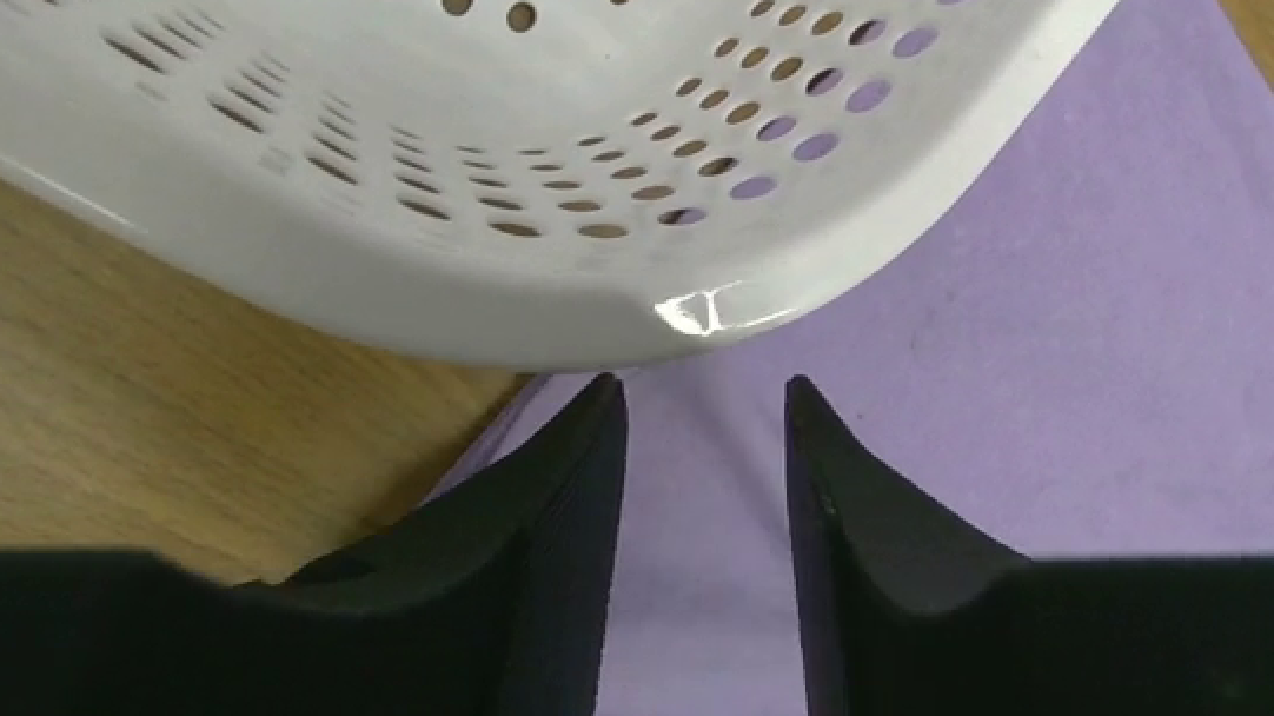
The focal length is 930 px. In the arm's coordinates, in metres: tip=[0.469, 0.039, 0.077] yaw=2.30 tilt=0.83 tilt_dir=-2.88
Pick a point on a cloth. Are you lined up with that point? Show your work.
Cloth: pixel (1148, 347)
Where the gripper would land if lowered vertically: (593, 331)
Error right in the picture ~ 0.168 m
Error up in the picture ~ -0.020 m
Picture right, in the arm's axes = (cos(yaw), sin(yaw)) = (cos(2.30), sin(2.30)) = (-0.666, 0.746)
Picture up, in the arm's axes = (-sin(yaw), cos(yaw)) = (-0.746, -0.666)
Move = error right * picture right + error up * picture up = 0.168 * (-0.666, 0.746) + (-0.020) * (-0.746, -0.666) = (-0.097, 0.139) m
Goal = tip + move = (0.469, 0.039) + (-0.097, 0.139) = (0.372, 0.178) m
Distance to move = sqrt((-0.097)**2 + 0.139**2) = 0.169 m
Lined up (within 0.02 m)? 0.169 >= 0.02, so no
